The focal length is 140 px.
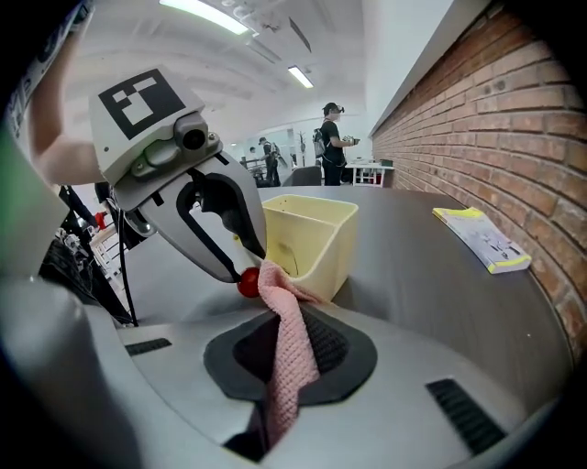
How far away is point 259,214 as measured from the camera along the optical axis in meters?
0.128

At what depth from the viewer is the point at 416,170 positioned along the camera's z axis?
0.807 meters

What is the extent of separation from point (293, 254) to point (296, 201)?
0.251ft

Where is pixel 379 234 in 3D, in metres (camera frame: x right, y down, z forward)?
(0.182, 0.008, 0.271)

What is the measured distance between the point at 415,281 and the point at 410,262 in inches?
1.68

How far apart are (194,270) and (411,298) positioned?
0.368 meters

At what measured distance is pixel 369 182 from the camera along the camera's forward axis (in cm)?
173.5

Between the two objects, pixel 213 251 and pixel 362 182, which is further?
pixel 362 182

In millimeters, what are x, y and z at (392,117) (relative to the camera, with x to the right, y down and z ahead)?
(1246, -1466, 1238)

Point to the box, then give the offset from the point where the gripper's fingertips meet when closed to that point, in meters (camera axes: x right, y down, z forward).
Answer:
(316, 237), offset (0.030, -0.046, 0.037)

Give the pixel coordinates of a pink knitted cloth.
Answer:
[288, 358]

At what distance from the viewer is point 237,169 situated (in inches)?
4.80

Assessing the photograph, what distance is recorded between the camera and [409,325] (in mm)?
110

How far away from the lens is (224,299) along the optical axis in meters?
0.178

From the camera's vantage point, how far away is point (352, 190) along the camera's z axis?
0.582 meters

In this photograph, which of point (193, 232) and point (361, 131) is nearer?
point (193, 232)

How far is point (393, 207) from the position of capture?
0.387 meters

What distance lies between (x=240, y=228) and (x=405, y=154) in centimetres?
160.0

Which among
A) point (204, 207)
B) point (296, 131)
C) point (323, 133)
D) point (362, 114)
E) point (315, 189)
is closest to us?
point (204, 207)
